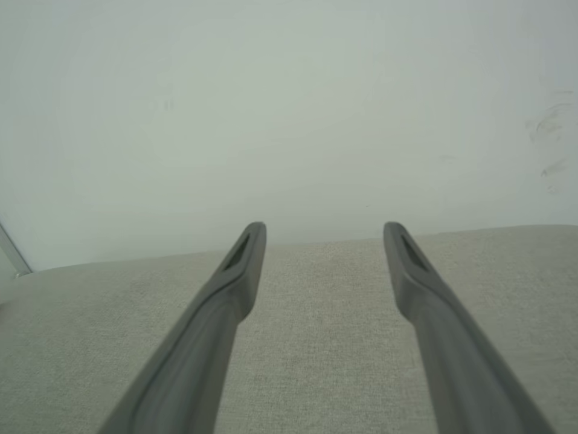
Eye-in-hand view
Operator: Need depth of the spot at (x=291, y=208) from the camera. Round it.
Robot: Maybe 26 in.
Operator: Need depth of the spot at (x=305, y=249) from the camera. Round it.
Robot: Maybe 19 in.
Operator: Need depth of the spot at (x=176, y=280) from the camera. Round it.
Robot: Maybe 18 in.
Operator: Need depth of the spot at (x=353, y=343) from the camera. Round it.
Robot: Maybe 11 in.
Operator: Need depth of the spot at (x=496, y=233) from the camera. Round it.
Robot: Maybe 16 in.
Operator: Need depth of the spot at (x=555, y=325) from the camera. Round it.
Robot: Maybe 10 in.
